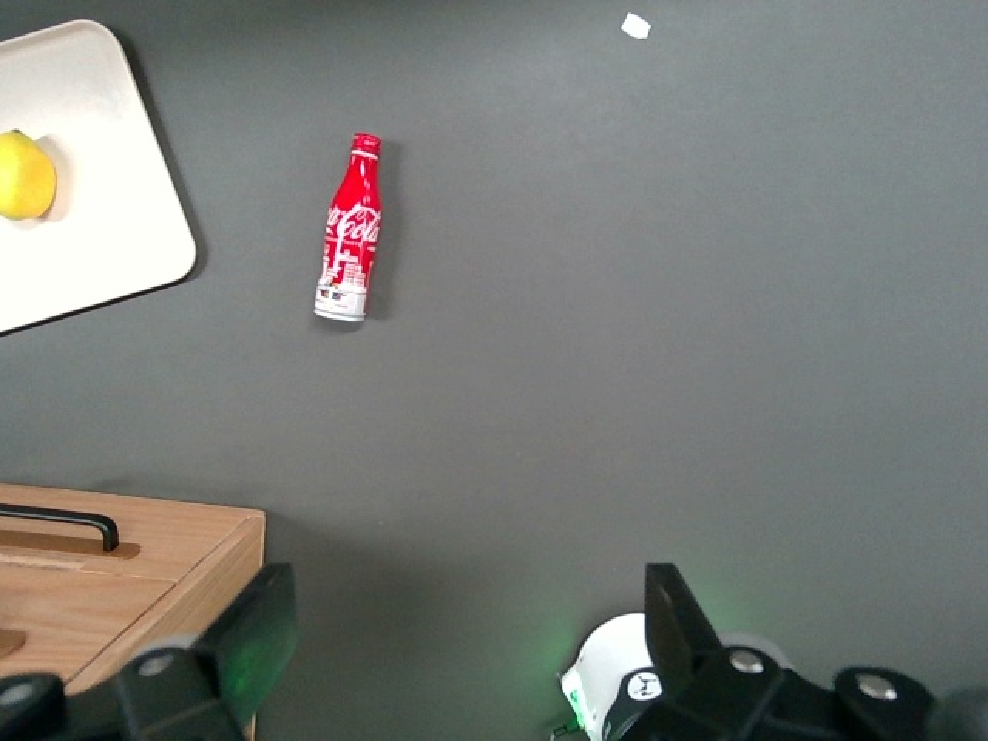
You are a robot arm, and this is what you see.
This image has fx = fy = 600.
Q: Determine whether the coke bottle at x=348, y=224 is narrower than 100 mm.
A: Yes
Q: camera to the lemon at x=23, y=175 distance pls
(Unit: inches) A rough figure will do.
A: About 23 in
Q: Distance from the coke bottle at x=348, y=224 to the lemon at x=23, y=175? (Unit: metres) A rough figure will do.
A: About 0.32 m
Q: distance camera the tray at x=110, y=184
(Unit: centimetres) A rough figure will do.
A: About 63 cm
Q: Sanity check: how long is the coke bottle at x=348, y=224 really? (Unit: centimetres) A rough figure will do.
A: About 19 cm
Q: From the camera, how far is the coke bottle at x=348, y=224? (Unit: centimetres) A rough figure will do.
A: About 60 cm
